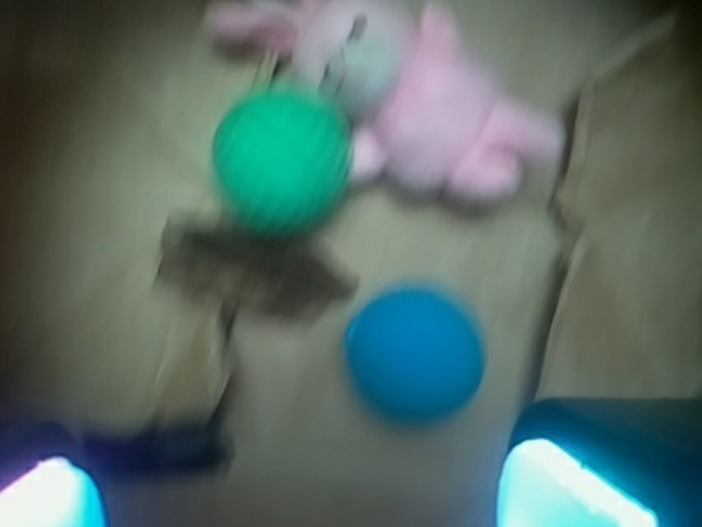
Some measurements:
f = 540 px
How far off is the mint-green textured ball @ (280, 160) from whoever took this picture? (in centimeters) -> 13.4 centimeters
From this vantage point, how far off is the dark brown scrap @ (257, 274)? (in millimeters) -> 151 millimeters
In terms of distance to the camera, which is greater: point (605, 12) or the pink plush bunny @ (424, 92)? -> point (605, 12)
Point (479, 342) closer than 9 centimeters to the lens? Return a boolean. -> false
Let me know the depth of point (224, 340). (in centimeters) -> 15.7 centimeters
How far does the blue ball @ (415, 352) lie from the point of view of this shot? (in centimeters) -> 15.1 centimeters
